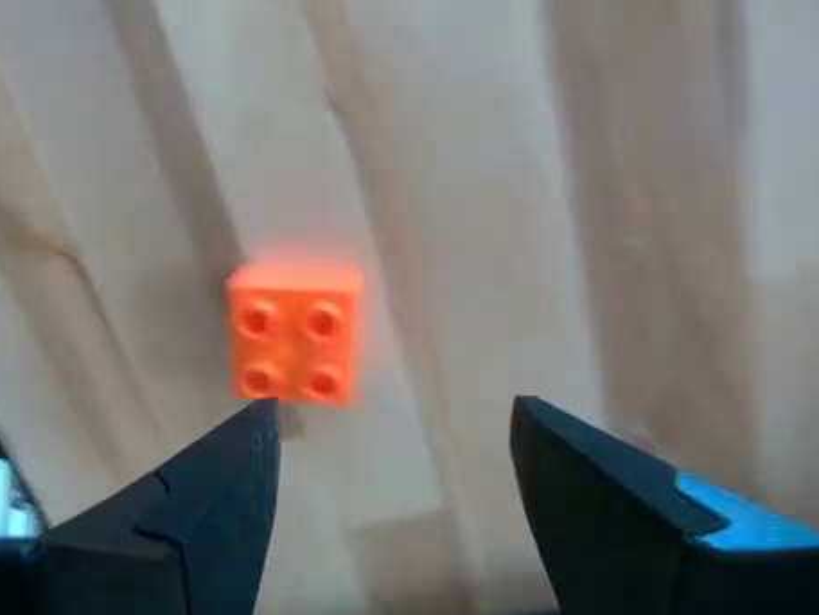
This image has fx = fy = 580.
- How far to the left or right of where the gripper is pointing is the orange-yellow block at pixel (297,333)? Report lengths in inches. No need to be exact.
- 1 in to the left.
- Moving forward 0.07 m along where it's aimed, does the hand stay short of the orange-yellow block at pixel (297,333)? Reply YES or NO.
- NO.
